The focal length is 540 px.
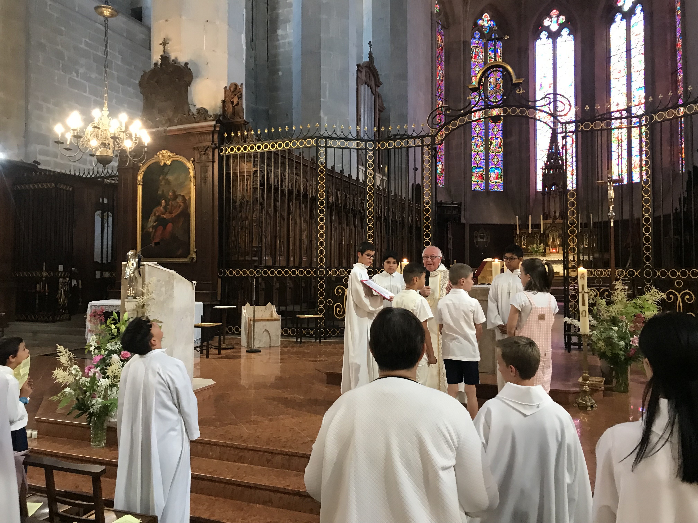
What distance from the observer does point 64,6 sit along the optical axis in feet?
43.8

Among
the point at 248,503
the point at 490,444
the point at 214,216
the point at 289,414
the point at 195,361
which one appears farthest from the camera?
the point at 214,216

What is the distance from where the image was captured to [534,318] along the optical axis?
4.35 metres

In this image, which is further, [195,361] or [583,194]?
[583,194]

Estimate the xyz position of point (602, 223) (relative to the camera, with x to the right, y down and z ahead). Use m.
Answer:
(7.91, -1.18, 16.84)

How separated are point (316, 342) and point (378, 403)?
7.90 m

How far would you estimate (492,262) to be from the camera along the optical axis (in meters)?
6.73

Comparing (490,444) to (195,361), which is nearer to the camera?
(490,444)

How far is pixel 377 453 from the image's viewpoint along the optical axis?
165 cm

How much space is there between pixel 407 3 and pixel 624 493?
1868 centimetres

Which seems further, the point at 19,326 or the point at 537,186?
the point at 537,186

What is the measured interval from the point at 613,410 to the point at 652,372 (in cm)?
419

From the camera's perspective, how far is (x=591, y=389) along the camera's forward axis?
568 cm

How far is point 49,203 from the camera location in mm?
11820

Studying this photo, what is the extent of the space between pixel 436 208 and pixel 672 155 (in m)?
7.36

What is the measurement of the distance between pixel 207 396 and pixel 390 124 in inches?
539

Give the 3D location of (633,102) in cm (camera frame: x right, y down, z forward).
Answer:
(967, -541, 1841)

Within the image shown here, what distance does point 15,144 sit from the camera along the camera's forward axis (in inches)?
477

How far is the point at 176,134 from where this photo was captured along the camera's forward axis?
10273mm

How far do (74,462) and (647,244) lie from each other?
793cm

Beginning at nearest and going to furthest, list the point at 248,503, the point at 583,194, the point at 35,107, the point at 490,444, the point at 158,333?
the point at 490,444 → the point at 158,333 → the point at 248,503 → the point at 35,107 → the point at 583,194

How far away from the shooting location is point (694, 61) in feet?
44.2

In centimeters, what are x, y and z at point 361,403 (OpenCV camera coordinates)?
(4, 45, 169)
